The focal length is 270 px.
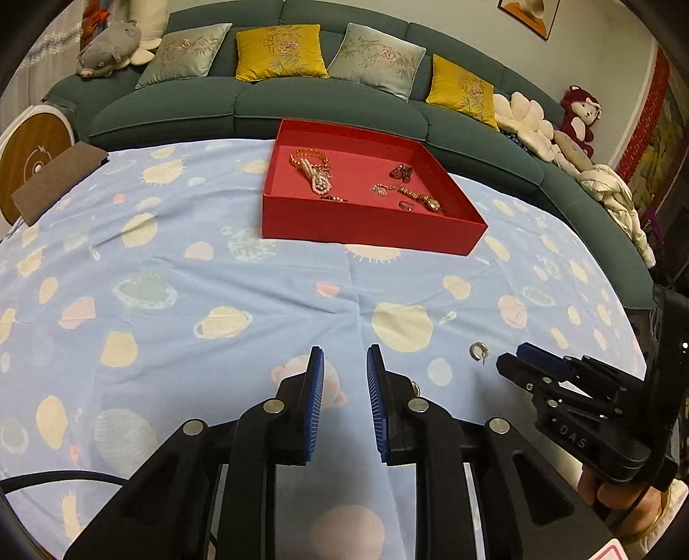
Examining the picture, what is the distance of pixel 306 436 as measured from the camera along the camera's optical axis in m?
0.07

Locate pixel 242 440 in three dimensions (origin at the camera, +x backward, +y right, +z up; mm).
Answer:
(-60, -28, -41)

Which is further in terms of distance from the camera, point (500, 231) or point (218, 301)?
point (500, 231)

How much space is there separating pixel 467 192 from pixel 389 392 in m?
0.45

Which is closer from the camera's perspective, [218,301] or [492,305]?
[218,301]

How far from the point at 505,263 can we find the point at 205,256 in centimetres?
35.7

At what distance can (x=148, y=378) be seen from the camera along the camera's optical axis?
14.0 cm

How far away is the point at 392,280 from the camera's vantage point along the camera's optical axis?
9.71 inches

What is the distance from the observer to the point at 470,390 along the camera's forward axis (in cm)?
19.1

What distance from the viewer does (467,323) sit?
23.2 cm

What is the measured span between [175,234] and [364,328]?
0.679 feet

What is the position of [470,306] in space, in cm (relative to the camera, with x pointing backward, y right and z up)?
(-24.8, 12.4, -1.7)

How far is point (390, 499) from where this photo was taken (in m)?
0.13

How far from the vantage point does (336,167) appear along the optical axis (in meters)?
0.37

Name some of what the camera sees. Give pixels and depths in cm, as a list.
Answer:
- gold watch [420, 198]: 34.8 cm
- red tray [370, 224]: 24.7 cm
- dark clip [400, 172]: 37.7 cm

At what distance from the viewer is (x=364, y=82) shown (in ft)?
3.19

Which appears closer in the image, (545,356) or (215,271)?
(545,356)

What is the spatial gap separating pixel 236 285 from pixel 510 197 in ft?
1.87
